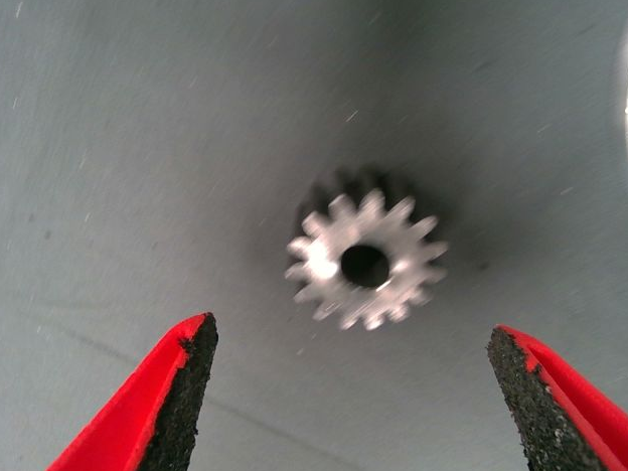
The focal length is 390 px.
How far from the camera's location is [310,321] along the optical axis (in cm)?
14.1

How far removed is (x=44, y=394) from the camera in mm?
165

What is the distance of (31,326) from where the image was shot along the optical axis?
5.87 inches

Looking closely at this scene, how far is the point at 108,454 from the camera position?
0.188ft

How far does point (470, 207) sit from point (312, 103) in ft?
0.190

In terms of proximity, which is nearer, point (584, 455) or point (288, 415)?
point (584, 455)

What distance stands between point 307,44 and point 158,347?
0.082m

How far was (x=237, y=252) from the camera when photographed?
0.130 m

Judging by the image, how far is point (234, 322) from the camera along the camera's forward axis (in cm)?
14.3

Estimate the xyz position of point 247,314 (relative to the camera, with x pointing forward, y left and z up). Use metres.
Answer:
(0.141, 0.024, -0.029)

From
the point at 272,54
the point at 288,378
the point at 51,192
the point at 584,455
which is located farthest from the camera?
the point at 288,378

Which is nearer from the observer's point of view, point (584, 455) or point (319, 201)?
point (584, 455)

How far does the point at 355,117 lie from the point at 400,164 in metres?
0.019

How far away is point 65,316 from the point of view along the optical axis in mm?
146

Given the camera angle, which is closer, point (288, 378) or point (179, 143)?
point (179, 143)

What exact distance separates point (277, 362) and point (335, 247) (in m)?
0.067

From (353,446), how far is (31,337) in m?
0.139

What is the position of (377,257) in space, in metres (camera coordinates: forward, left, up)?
(0.108, -0.018, -0.006)

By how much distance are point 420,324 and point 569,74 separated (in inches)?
3.50

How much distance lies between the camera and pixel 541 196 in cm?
11.8

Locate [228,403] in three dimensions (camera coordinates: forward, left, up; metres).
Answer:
(0.161, 0.035, -0.070)

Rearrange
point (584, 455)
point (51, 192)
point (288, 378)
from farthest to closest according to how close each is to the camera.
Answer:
point (288, 378) > point (51, 192) > point (584, 455)

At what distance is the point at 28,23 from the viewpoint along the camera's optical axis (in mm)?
103
